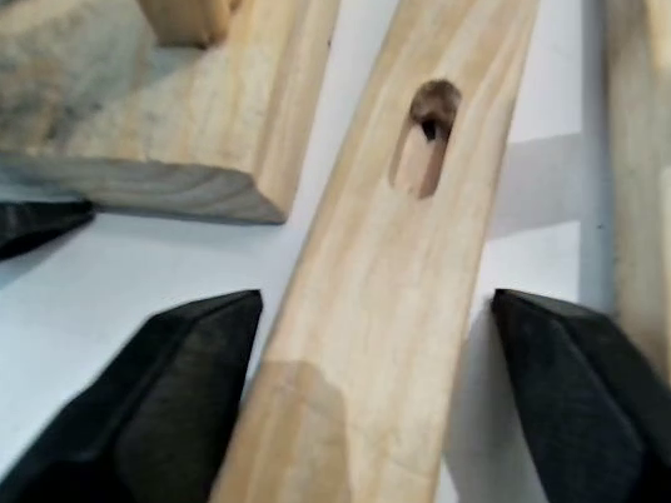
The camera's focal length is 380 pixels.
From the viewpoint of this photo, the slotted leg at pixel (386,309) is 7.7cm away.
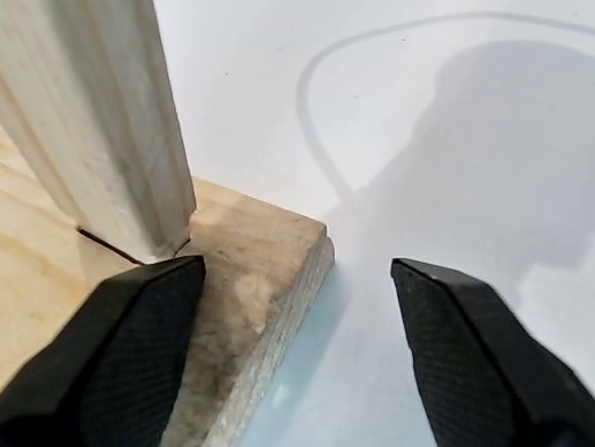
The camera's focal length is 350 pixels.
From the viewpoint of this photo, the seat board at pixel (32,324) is 9.6cm away.
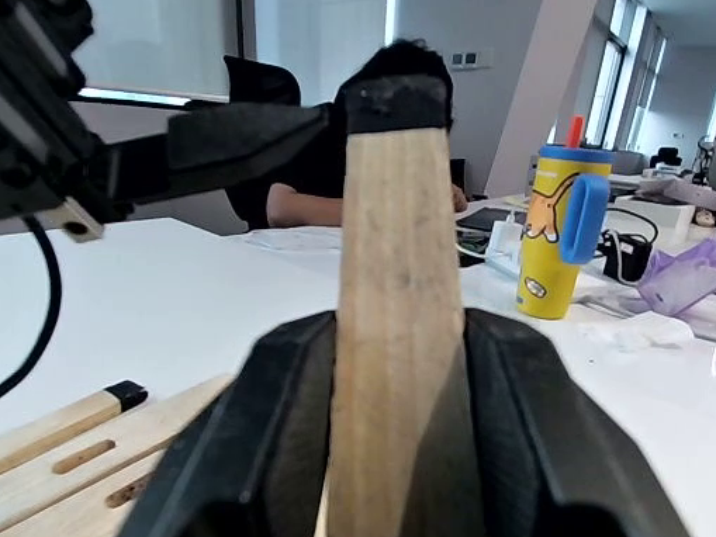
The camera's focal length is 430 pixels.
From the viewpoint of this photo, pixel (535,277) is 53.6cm away.
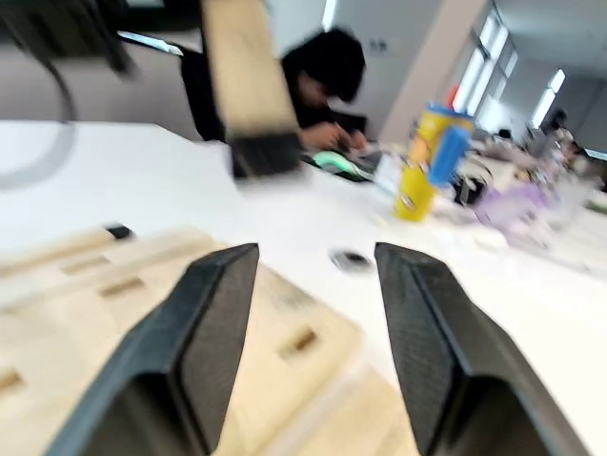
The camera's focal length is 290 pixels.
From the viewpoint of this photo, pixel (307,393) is 16.6cm away.
